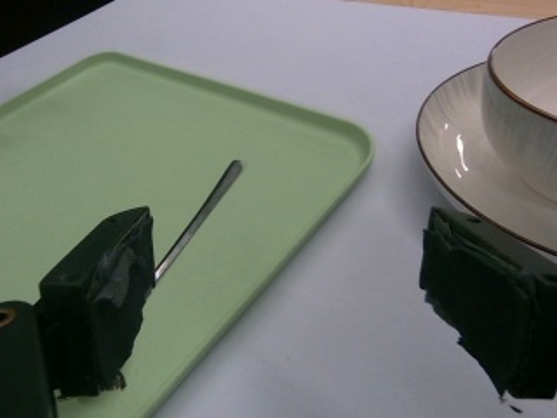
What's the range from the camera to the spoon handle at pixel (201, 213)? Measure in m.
It's 0.259 m away.
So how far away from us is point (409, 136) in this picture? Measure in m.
Its depth is about 0.283 m.
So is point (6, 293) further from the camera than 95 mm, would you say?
yes
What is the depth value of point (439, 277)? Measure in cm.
It's about 9.1 cm away.
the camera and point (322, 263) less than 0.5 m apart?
yes
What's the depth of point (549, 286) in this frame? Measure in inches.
That's 2.6 in.
